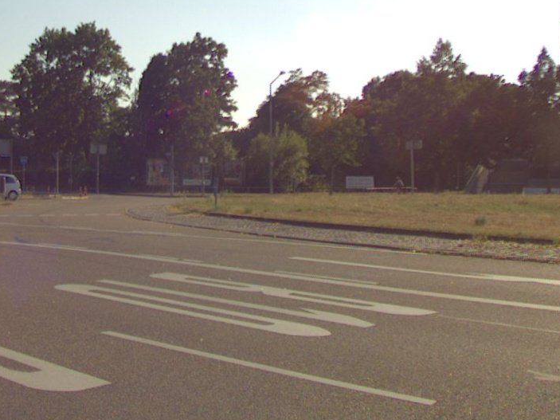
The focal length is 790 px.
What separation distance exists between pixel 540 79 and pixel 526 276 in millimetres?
63704

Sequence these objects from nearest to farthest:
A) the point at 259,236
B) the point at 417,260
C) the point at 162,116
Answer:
the point at 417,260 < the point at 259,236 < the point at 162,116

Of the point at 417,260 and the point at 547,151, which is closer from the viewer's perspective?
the point at 417,260

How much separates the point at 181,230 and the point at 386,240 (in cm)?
527

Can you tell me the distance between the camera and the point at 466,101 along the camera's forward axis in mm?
70806

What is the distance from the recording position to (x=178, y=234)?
18251 millimetres

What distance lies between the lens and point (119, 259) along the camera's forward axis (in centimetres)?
1315

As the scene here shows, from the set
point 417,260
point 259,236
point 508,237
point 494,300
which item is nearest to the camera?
point 494,300

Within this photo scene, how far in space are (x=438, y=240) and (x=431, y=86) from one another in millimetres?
57589

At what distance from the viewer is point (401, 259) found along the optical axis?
1386cm

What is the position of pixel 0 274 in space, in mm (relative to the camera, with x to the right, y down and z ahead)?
(-3903, 926, 10784)

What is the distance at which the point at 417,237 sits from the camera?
17.1m

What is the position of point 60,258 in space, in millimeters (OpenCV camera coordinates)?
(-3697, 836, 13163)

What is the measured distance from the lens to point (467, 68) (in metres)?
73.7

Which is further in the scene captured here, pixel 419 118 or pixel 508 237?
pixel 419 118

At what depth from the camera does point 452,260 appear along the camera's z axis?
1384 cm

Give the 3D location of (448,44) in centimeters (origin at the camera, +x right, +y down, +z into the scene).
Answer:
(1421, -1409, 7377)

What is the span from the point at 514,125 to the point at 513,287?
209 ft

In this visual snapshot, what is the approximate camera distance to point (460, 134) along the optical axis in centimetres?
6976

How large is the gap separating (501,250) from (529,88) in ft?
206

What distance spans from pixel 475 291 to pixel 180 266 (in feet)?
14.0

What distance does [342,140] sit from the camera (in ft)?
232

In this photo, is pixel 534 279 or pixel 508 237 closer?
pixel 534 279
